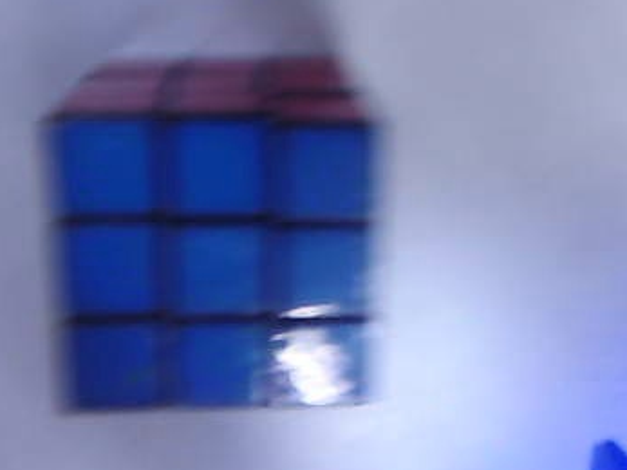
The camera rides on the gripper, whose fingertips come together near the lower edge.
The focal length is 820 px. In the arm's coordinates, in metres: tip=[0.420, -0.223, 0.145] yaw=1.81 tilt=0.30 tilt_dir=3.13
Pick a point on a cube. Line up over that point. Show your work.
Cube: at (215, 239)
Going straight down, the gripper lands at: (281, 261)
Offset right in the picture: about -0.012 m
Offset up in the picture: about 0.004 m
Picture right, in the arm's axes = (cos(yaw), sin(yaw)) = (cos(1.81), sin(1.81)) = (-0.237, 0.972)
Picture up, in the arm's axes = (-sin(yaw), cos(yaw)) = (-0.972, -0.237)
Move = offset right * picture right + offset up * picture up = -0.012 * (-0.237, 0.972) + 0.004 * (-0.972, -0.237) = (-0.001, -0.013) m
Goal = tip + move = (0.420, -0.223) + (-0.001, -0.013) = (0.419, -0.236) m
Length of the move = sqrt((-0.001)^2 + (-0.013)^2) = 0.013 m
Lined up before moving (within 0.02 m)? 0.013 < 0.02, so yes
